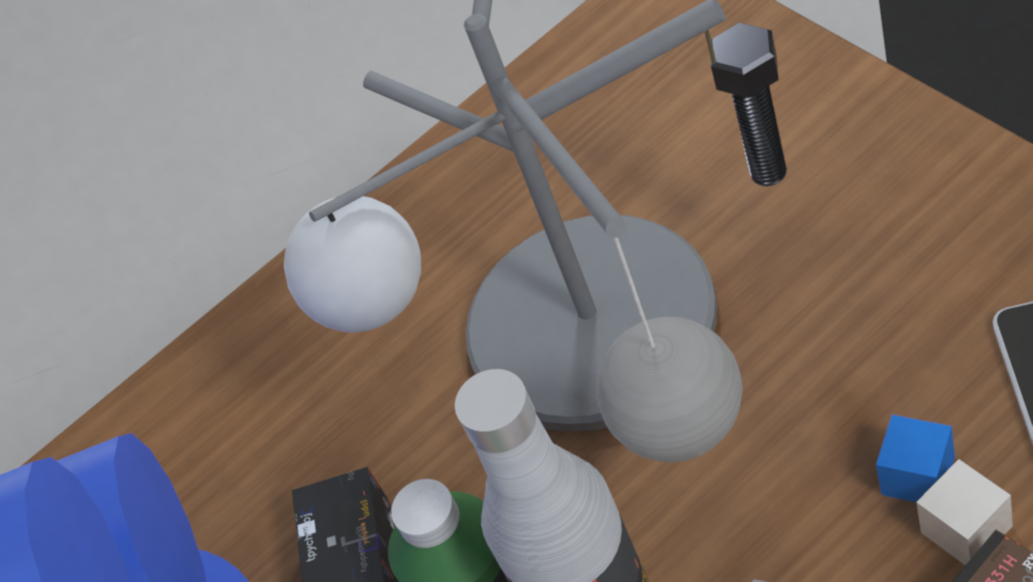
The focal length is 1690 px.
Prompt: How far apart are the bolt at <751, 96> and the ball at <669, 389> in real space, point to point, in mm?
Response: 173 mm

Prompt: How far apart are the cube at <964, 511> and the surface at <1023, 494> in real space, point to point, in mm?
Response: 50 mm

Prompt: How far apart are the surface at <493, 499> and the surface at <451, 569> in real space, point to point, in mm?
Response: 91 mm

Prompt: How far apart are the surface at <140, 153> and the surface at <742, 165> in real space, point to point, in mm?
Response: 1240 mm

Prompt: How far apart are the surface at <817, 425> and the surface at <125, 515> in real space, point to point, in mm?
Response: 369 mm

